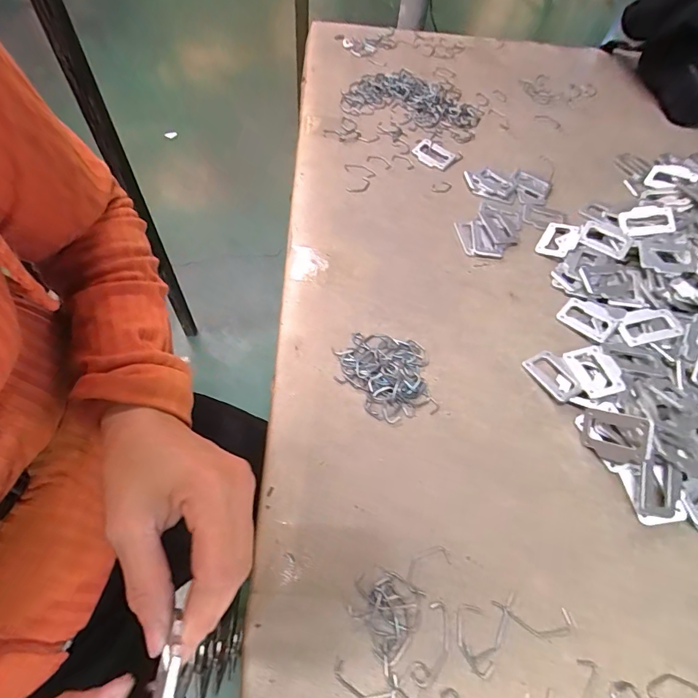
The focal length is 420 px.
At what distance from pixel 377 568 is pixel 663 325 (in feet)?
1.18

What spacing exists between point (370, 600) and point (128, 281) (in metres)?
0.27

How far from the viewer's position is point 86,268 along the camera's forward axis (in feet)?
0.92

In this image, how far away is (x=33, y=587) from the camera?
246 millimetres

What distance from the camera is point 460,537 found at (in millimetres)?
312

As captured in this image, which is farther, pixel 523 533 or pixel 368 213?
pixel 368 213

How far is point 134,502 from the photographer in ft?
0.66

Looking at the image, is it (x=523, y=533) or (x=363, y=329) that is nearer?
(x=523, y=533)

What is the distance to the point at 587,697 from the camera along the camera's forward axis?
0.886 feet

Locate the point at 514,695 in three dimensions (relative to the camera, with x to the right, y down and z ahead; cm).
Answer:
(10.6, 22.1, 26.8)

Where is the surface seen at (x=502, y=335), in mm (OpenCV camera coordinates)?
(151, -13, 412)

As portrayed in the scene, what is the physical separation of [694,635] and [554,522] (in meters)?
0.11

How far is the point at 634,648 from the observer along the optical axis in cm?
28.7

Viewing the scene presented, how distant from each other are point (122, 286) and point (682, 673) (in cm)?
45.7

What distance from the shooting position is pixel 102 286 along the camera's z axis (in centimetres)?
27.7

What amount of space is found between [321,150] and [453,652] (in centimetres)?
53.3

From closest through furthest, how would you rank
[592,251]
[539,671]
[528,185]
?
[539,671] < [592,251] < [528,185]

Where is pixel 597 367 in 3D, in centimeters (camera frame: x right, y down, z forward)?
(23.2, 1.7, 39.2)

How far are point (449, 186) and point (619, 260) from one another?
213 mm

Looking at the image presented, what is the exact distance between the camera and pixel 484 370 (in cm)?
39.0

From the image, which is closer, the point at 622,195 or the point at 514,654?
the point at 514,654

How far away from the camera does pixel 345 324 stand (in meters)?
0.40

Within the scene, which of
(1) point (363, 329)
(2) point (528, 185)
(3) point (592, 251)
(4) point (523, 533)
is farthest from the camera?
(2) point (528, 185)
